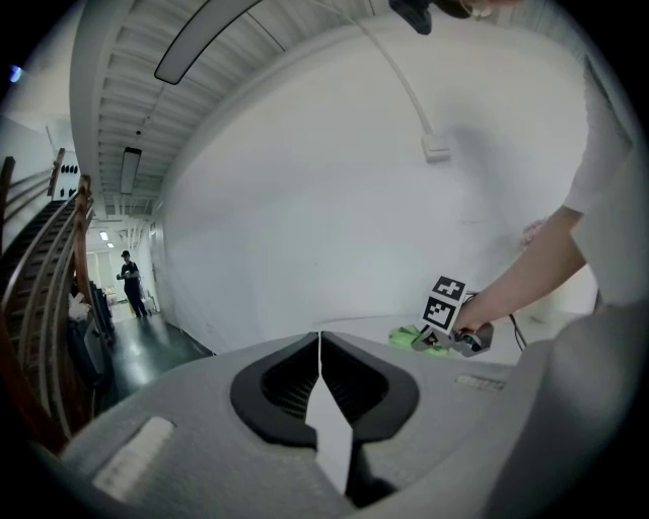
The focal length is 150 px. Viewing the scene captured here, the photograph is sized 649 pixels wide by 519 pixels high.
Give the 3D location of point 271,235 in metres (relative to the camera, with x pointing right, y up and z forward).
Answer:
(-0.249, 0.109, 0.739)

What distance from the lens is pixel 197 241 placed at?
3.682 ft

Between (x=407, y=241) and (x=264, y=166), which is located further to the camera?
(x=264, y=166)

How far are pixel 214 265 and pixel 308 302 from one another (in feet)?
2.713

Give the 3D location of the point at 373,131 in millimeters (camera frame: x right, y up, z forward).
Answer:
(203, 490, 478)

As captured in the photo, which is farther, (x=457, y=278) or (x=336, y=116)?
(x=336, y=116)

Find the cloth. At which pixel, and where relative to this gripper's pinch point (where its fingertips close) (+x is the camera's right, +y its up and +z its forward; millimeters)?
(412,335), offset (219, -141, 218)

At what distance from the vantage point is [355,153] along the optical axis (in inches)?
20.56

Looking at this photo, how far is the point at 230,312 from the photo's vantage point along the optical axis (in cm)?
99.3

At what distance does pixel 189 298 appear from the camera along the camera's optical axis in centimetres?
138.6

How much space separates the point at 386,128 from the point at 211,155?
1290mm

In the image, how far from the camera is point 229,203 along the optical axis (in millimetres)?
868

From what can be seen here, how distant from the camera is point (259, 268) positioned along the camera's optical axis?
31.53 inches

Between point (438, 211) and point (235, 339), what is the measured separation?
144.1 cm

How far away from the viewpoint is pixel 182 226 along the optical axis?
50.54 inches

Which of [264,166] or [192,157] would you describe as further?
[192,157]

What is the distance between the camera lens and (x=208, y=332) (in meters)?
1.262

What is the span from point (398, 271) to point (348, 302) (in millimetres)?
230
